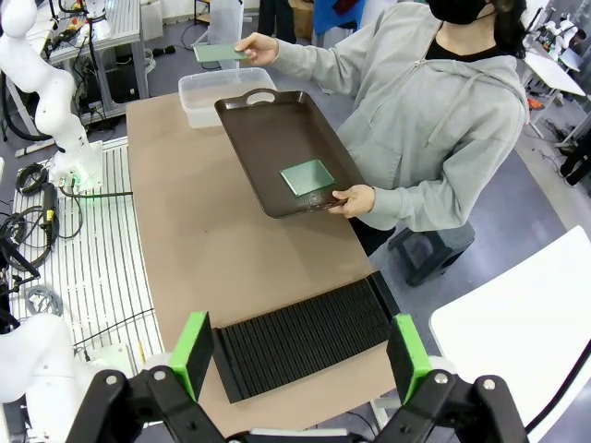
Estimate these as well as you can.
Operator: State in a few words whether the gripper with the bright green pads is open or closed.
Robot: Open
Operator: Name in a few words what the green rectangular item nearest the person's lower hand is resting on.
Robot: A brown tray
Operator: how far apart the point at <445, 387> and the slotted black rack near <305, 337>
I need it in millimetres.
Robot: 714
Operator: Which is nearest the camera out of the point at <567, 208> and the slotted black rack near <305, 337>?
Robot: slotted black rack near <305, 337>
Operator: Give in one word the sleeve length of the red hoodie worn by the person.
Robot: Grey
